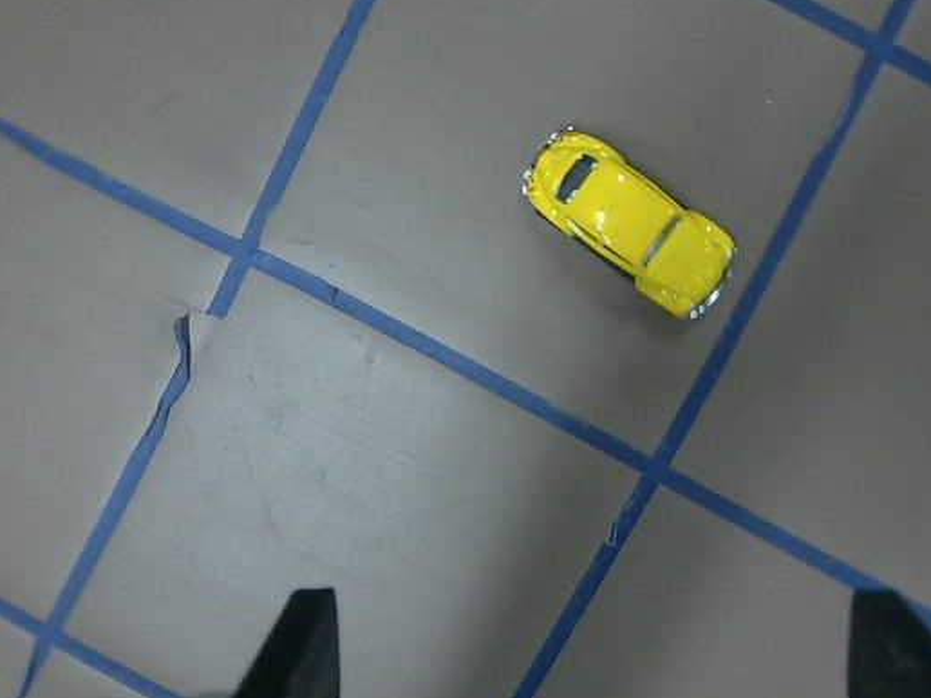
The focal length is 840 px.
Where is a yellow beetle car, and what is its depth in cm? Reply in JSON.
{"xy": [675, 255], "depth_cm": 40.2}
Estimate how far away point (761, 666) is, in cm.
44.7
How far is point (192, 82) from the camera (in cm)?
42.7
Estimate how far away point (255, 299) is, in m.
0.436
